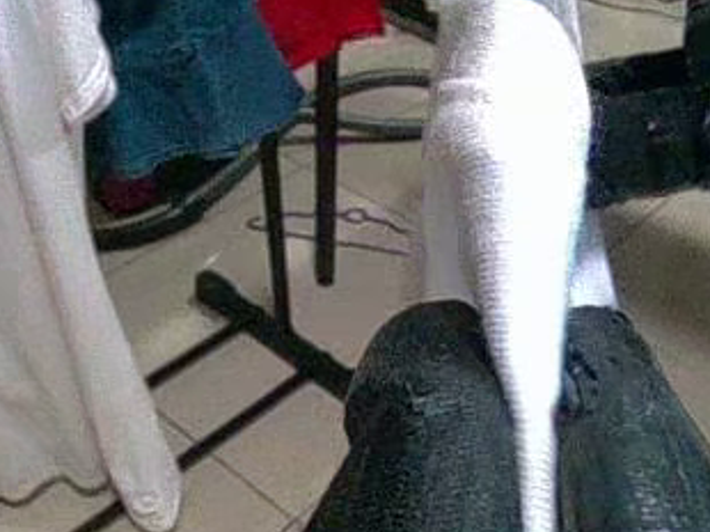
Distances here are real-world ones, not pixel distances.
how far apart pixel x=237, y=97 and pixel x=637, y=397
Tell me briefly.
I get 0.825 m.
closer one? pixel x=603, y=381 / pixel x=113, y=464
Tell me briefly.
That would be pixel x=603, y=381.
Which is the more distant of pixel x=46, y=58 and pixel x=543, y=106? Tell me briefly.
My answer is pixel x=46, y=58.
